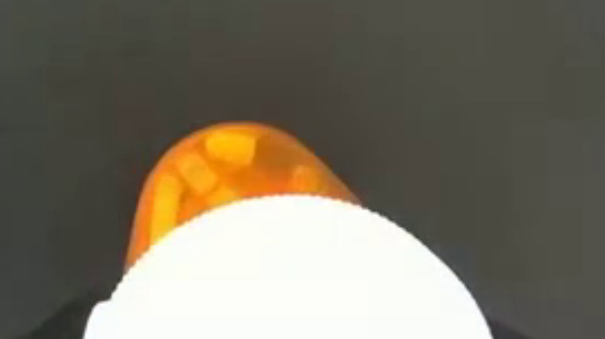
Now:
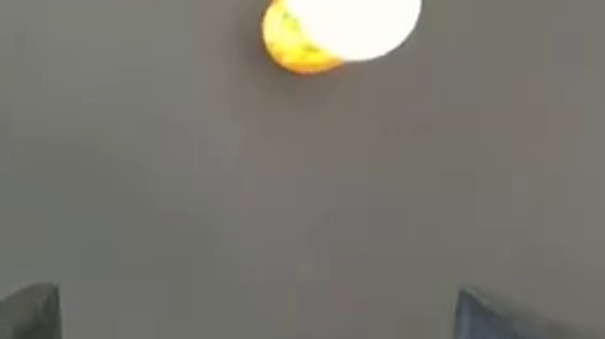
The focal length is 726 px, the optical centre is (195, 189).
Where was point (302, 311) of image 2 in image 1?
out of view
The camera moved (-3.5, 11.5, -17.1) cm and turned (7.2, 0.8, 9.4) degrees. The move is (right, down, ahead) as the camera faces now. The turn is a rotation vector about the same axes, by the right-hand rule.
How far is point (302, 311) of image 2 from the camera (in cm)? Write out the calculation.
Match in image 1: out of view, so can't triangulate
Estimated depth ≈ 33.3 cm
